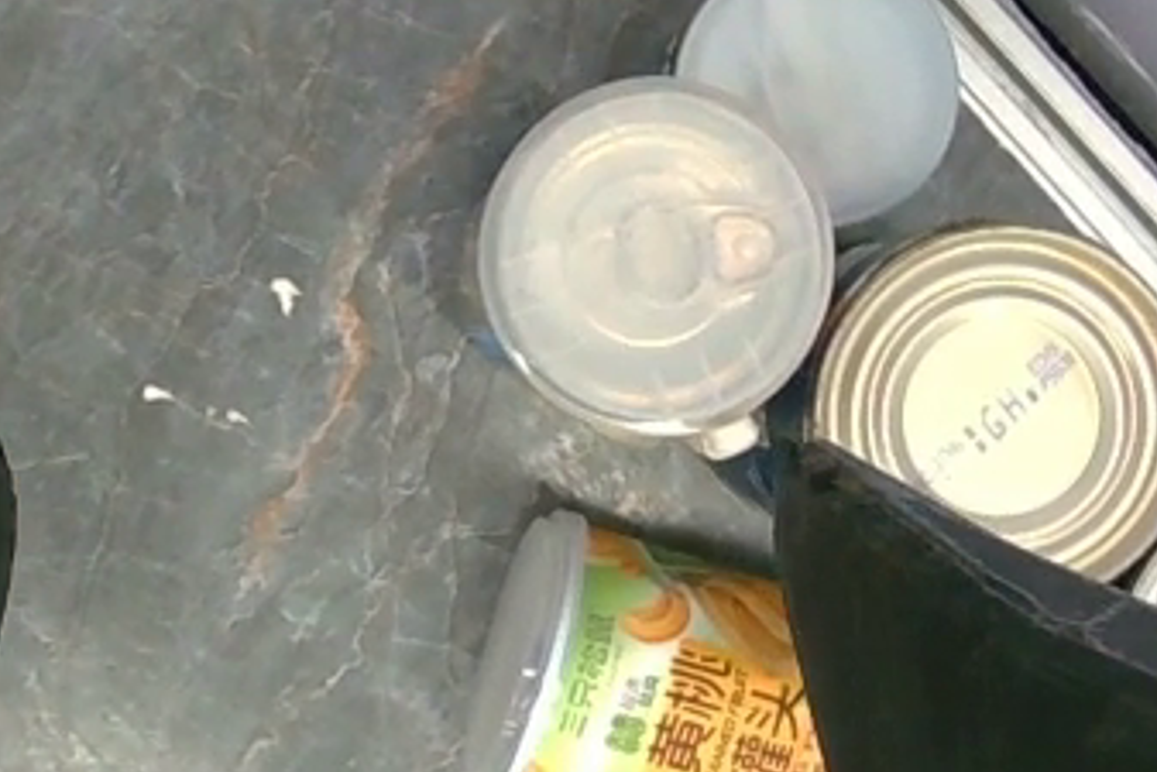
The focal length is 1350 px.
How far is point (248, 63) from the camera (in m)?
0.39
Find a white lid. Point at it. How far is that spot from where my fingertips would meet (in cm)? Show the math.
Where the fingertips would meet: at (388, 488), depth ~ 14.9 cm
White lid: at (654, 265), depth ~ 24.9 cm
Ahead = object depth - fingertip depth = 24.9 - 14.9 = 10.0 cm
Right of the fingertips ~ 4.8 cm
Down from the fingertips ~ -3.0 cm
Distance = sqrt(ahead**2 + right**2 + down**2) = sqrt(10.0**2 + 4.8**2 + (-3.0)**2) = 11.5 cm
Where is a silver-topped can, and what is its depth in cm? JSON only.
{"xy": [1004, 368], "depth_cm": 28.2}
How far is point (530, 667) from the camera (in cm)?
32.3
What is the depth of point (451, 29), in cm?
38.9
